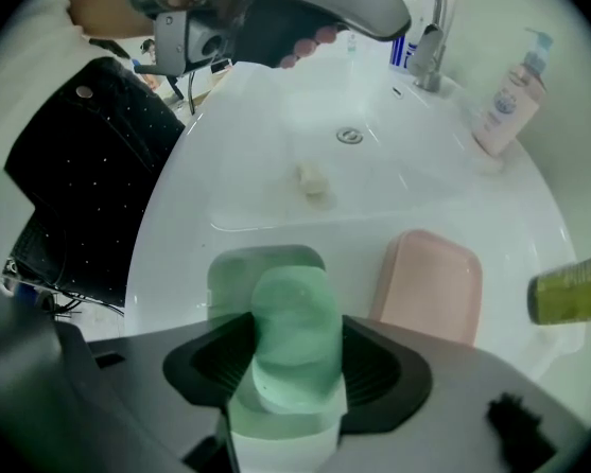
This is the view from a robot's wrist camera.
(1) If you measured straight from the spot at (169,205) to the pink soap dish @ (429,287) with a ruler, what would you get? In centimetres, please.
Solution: 23.6 centimetres
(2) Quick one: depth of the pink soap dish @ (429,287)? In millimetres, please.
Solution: 87 millimetres
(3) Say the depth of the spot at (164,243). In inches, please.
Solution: 4.9 inches
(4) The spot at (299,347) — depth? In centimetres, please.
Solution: 8.3 centimetres
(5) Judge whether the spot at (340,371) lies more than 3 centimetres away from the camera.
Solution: yes
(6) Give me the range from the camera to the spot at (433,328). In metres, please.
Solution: 0.073 metres
